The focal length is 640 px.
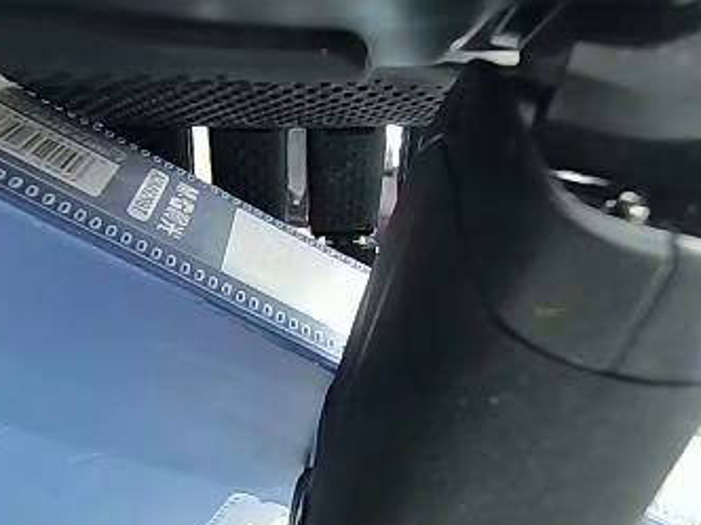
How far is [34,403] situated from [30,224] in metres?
0.039

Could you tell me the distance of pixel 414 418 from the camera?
0.065m

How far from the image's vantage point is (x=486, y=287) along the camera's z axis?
5.6 centimetres

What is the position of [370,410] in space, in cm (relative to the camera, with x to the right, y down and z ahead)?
(0.2, 1.6, 7.0)

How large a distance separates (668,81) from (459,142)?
0.017 meters

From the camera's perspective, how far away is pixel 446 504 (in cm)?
6.9

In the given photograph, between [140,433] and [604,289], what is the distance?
0.089 meters

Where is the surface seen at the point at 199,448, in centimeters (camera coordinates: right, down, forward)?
(-2.8, 3.4, 11.8)

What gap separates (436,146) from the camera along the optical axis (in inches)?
2.38

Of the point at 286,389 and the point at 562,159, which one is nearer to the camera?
the point at 562,159

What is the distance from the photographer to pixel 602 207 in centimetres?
5.6

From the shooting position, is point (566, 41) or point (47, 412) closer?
point (566, 41)

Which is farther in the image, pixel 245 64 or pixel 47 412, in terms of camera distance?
pixel 47 412

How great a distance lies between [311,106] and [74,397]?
2.46 inches

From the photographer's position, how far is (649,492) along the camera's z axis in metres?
0.067

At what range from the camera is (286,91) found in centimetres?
9.2

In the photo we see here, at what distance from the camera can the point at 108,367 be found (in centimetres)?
10.0

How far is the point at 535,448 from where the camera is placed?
0.204 feet

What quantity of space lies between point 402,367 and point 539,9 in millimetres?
35

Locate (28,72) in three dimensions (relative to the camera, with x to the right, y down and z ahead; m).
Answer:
(-0.032, -0.019, 0.061)

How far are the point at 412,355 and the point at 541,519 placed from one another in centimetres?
2.3
